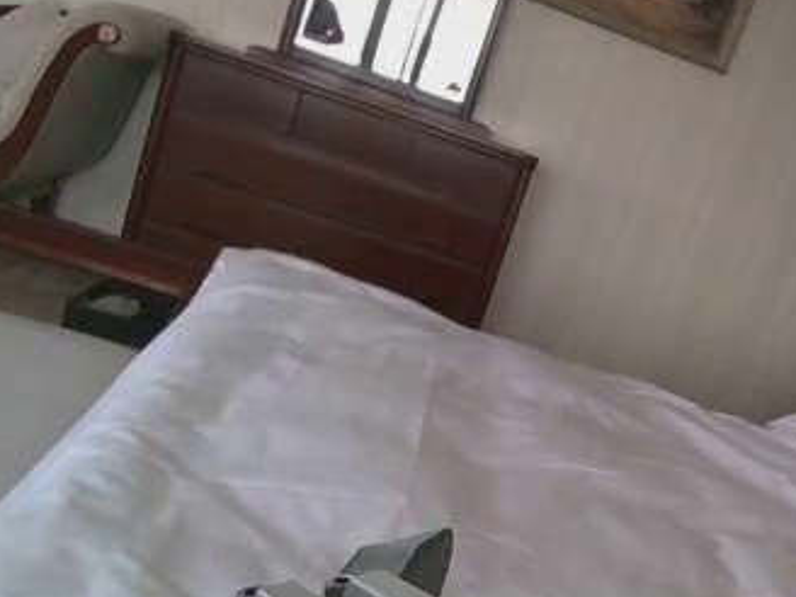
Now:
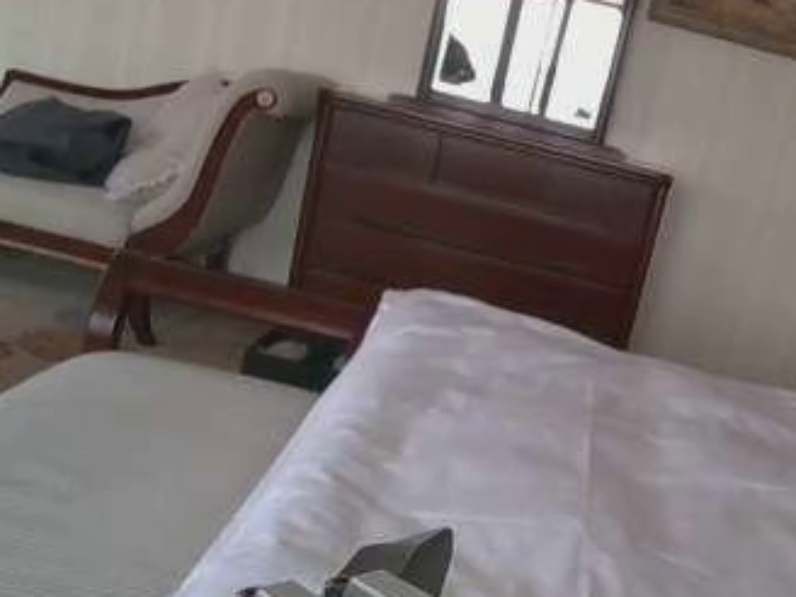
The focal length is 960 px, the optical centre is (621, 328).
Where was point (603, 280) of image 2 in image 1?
[459, 256]
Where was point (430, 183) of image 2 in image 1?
[285, 142]
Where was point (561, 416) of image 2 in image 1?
[397, 389]
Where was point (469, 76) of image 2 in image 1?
[338, 37]
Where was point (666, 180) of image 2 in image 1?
[530, 161]
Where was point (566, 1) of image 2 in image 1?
out of view
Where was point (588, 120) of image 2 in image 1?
[458, 93]
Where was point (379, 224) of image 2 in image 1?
[227, 180]
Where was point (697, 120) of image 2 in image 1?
[568, 104]
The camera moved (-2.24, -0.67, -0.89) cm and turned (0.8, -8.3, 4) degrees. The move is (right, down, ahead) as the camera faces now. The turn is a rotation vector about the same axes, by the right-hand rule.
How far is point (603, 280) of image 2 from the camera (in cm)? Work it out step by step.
Same point in image 1: (459, 256)
Lens distortion: small
With the camera's turn undone = (459, 256) rotated by (-0.8, 8.3, -4) degrees = (595, 277)
Parallax in x = 595 − 603 = -8 px, too small to triangulate
Depth by eye ≈ 321.2 cm
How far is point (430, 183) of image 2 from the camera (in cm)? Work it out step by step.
Same point in image 1: (285, 142)
Lens distortion: small
With the camera's turn undone = (285, 142) rotated by (-0.8, 8.3, -4) degrees = (424, 181)
Parallax in x = 424 − 430 = -6 px, too small to triangulate
Depth by eye ≈ 310.1 cm
